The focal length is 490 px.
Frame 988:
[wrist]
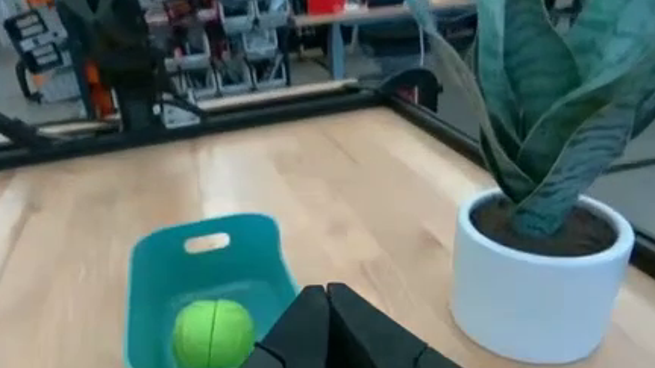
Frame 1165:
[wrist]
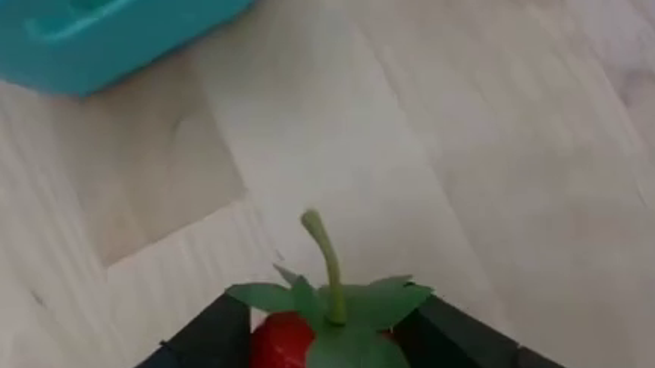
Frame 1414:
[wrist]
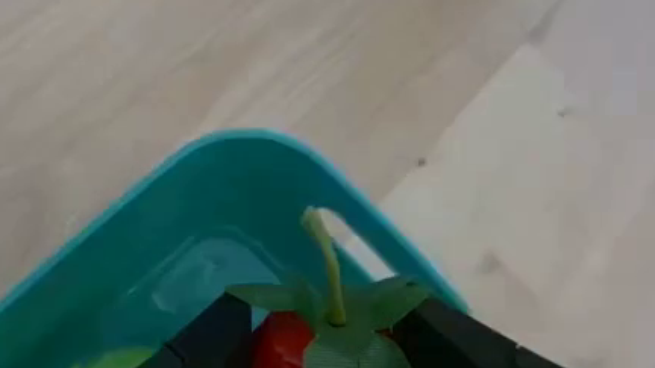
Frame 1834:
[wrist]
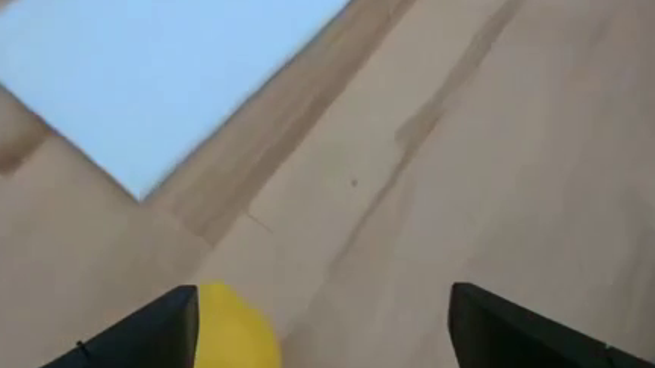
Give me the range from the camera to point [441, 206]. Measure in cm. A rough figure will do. 24 cm.
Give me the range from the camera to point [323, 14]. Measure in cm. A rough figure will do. 27 cm.
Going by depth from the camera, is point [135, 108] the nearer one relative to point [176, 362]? No.
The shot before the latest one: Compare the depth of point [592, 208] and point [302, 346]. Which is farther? Point [592, 208].
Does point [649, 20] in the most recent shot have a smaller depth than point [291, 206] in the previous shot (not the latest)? No.
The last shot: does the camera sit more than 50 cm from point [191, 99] No.
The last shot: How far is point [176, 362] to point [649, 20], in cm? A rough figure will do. 33 cm.
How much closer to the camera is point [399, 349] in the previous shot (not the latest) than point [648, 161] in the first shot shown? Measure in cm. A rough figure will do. 239 cm.
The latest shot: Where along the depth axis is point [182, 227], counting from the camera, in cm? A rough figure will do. 21 cm.
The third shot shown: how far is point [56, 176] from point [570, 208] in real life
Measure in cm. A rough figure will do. 22 cm.
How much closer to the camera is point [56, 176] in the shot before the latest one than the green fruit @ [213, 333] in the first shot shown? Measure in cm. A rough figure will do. 12 cm.
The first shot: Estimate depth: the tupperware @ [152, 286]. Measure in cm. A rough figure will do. 33 cm.
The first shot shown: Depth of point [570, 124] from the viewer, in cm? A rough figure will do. 26 cm.
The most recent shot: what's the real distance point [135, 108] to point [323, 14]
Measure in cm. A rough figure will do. 11 cm.
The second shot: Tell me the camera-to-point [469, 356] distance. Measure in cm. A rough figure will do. 7 cm.
